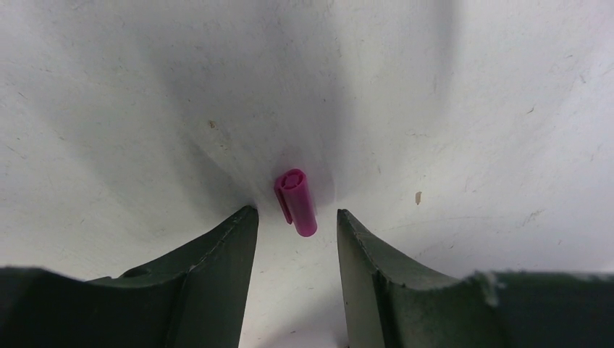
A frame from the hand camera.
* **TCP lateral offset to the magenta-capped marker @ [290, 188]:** 0.001 metres to the left.
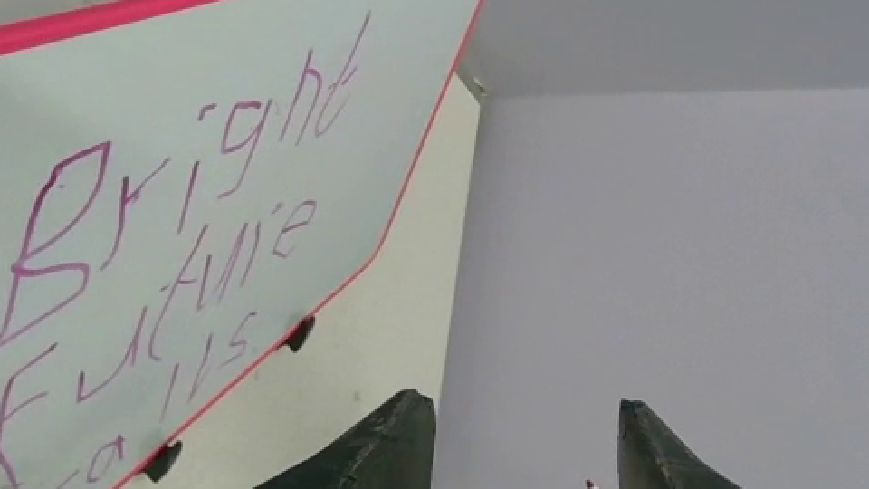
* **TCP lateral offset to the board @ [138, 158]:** 0.146 metres to the left.
